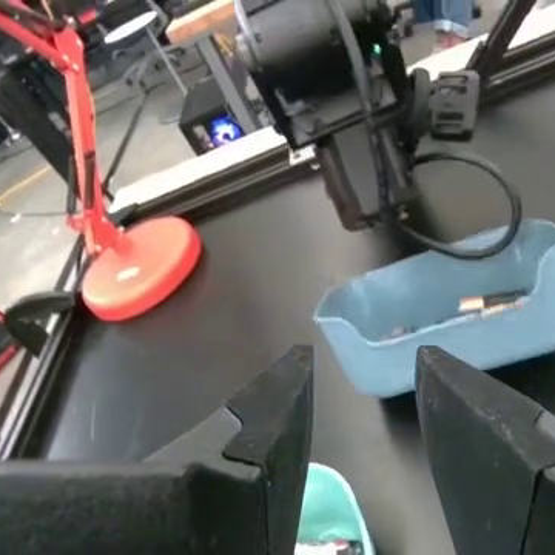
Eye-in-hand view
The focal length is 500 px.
1. Determine how far the end effector tips are from the blue tray @ (407, 293).
Roughly 245 mm
